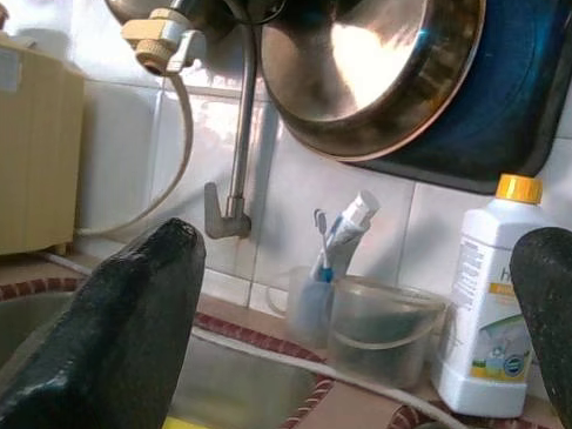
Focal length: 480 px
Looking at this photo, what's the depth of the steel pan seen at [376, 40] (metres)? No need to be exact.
Around 0.44 metres
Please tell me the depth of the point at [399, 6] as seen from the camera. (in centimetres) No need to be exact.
Around 42 centimetres
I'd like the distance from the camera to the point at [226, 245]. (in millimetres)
Around 631 millimetres
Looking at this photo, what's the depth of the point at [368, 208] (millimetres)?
Around 460 millimetres
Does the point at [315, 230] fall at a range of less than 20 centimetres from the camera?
Nope
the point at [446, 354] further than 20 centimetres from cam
Yep
